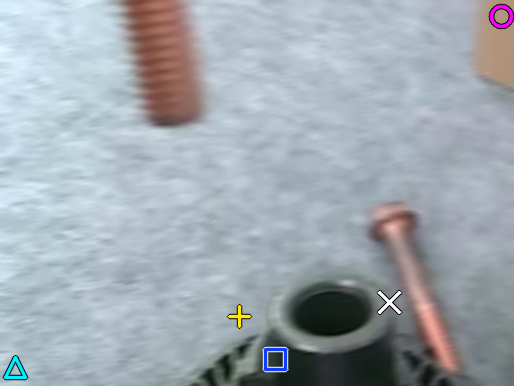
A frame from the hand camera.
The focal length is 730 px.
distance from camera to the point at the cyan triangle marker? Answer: 11.0 inches
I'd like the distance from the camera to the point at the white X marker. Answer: 4.7 inches
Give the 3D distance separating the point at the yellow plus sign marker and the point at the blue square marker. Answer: 6.4 inches
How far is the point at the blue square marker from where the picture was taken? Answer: 4.7 inches
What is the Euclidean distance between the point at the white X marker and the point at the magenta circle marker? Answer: 9.2 inches
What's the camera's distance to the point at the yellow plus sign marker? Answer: 11.0 inches
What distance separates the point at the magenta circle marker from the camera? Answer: 12.3 inches
